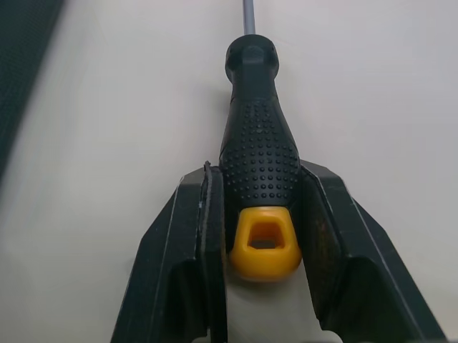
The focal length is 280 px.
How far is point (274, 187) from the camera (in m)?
0.077
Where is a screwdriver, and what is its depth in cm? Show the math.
Position in the image: (260, 166)
Edges: (222, 143), (293, 137)
Apparent size = √((293 − 222)² + (143 − 137)²) = 71 px
Actual size ≈ 2.2 cm
Distance from the camera = focal length × actual size ÷ apparent size = 280 × 2.2 ÷ 71 = 8.7 cm
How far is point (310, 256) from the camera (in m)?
0.071
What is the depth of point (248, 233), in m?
0.074
